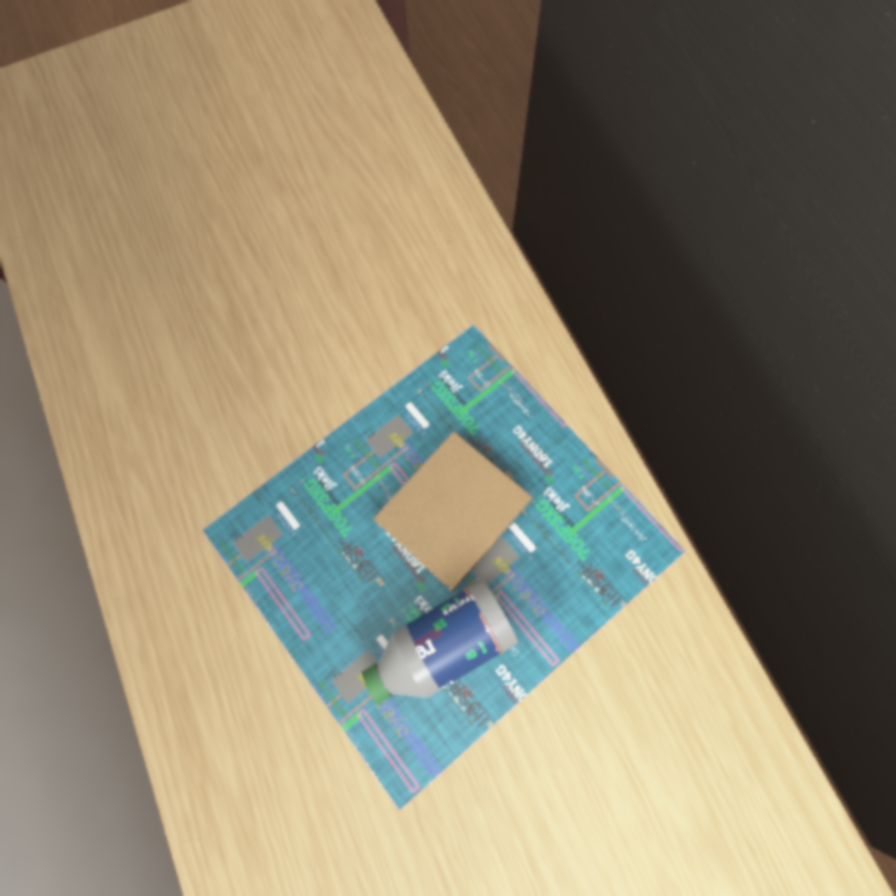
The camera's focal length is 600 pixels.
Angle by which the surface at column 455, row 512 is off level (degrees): 0
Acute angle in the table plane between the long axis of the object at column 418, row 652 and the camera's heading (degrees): 65
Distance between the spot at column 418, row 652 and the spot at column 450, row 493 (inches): 5.7
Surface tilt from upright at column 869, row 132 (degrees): 0
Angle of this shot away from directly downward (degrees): 16
